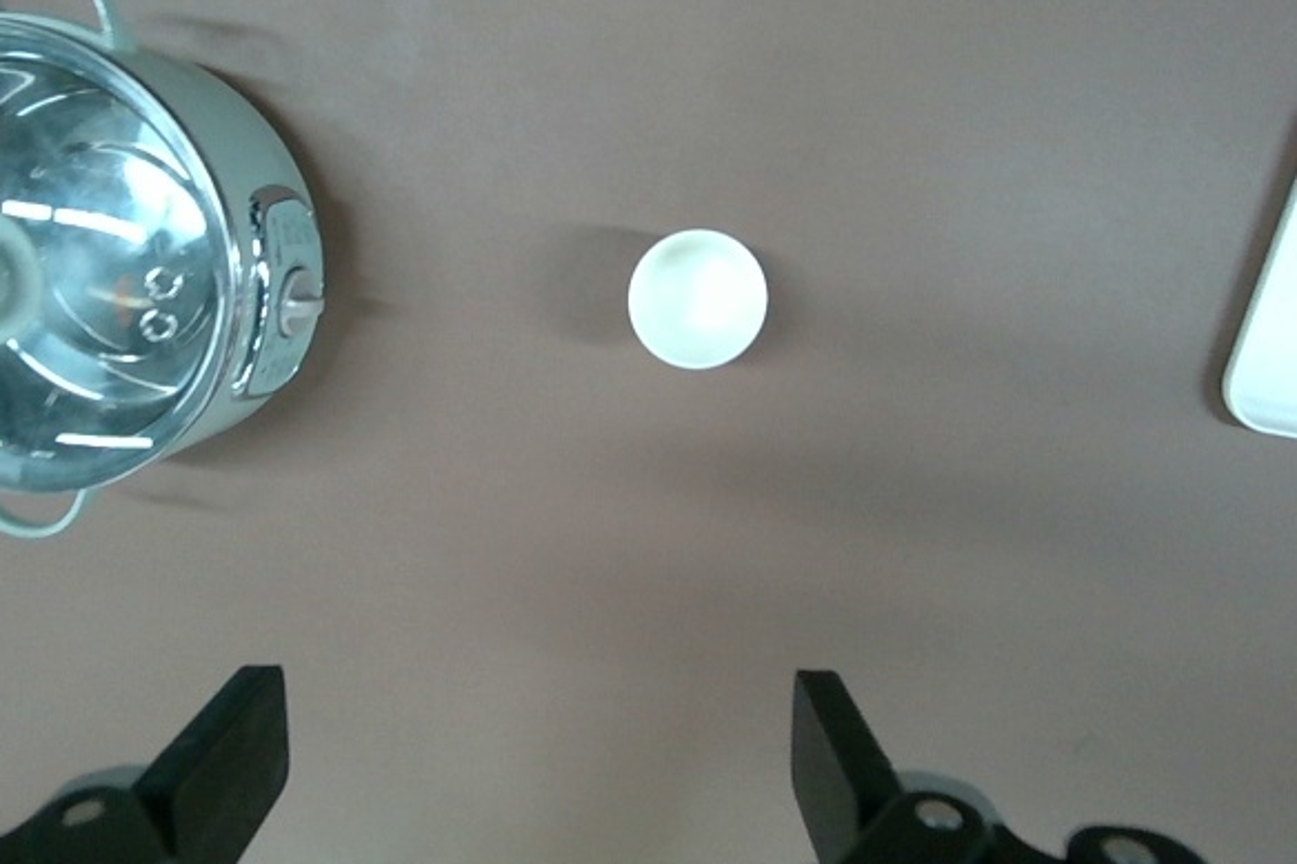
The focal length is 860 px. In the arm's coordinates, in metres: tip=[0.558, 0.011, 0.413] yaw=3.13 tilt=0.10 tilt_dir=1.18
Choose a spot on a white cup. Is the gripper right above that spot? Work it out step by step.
White cup: pixel (698, 303)
Spot straight below the gripper: (601, 370)
Error right in the picture ≈ 0.059 m
Error up in the picture ≈ 0.049 m
Picture right, in the arm's axes = (cos(yaw), sin(yaw)) = (cos(3.13), sin(3.13)) = (-1.000, 0.012)
Picture up, in the arm's axes = (-sin(yaw), cos(yaw)) = (-0.012, -1.000)
Move = error right × picture right + error up × picture up = 0.059 × (-1.000, 0.012) + 0.049 × (-0.012, -1.000) = (-0.060, -0.048) m
Goal = tip + move = (0.558, 0.011) + (-0.060, -0.048) = (0.498, -0.037) m
Distance to move = √((-0.060)² + (-0.048)²) = 0.077 m
Lined up (within 0.02 m)? 0.077 ≥ 0.02, so no
